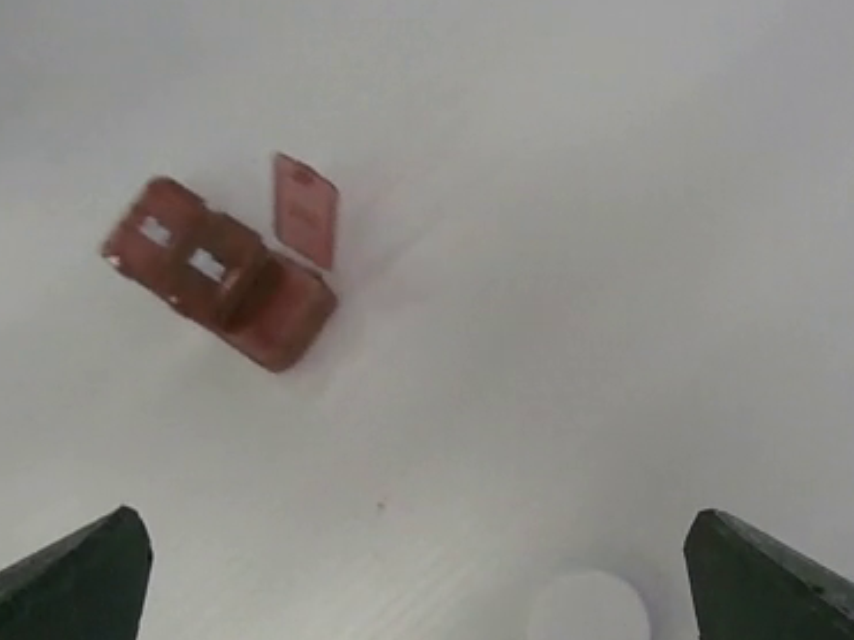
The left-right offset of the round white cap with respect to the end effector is 0.052 meters to the right.
